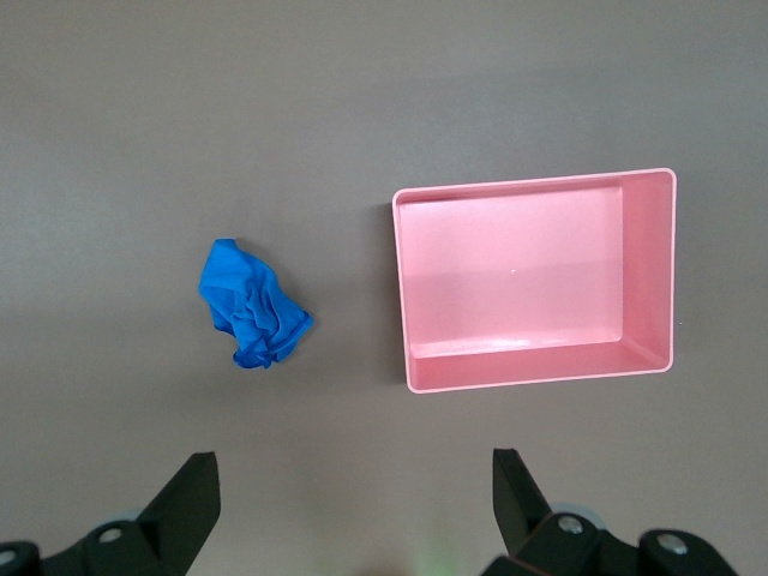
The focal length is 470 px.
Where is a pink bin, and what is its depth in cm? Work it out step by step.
Position in the image: (537, 281)
Endpoints: (401, 292), (672, 270)
Span in pixels = √((672 - 401)² + (292 - 270)²) = 272 px
Physical span ≈ 32.9 cm
Depth = focal length · physical span / span in pixels = 470 · 32.9 / 272 = 56.8 cm
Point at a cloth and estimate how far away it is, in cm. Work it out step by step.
Position in the image: (241, 291)
Endpoints: (207, 261), (286, 355)
Span in pixels = √((286 - 207)² + (355 - 261)²) = 123 px
Physical span ≈ 15.9 cm
Depth = focal length · physical span / span in pixels = 470 · 15.9 / 123 = 60.8 cm
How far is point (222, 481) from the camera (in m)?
0.682
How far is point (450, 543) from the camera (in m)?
0.700
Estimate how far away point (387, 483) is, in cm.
68.3
